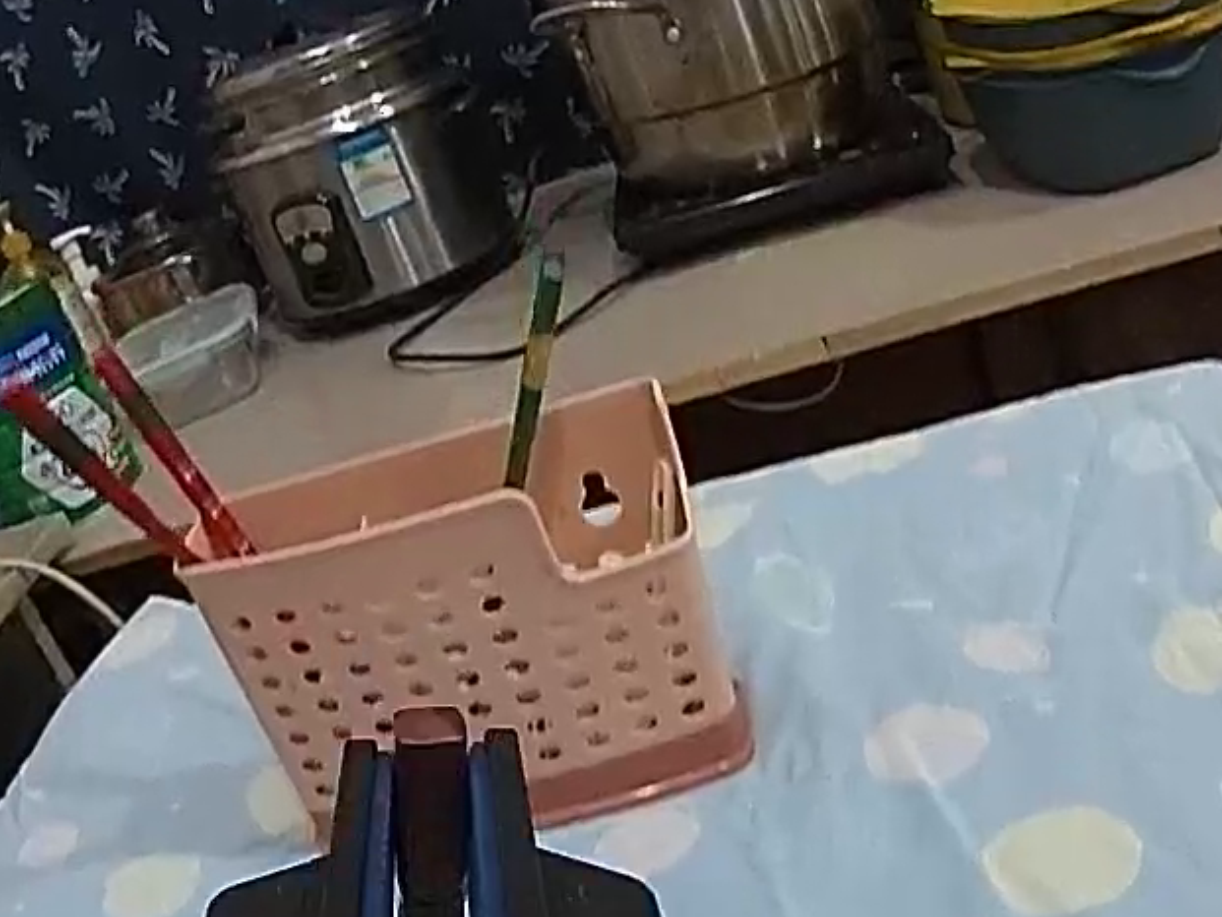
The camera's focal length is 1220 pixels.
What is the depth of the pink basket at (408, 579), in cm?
46.4
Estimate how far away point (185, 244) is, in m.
1.277
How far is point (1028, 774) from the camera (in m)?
0.384
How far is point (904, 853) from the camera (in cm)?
37.7
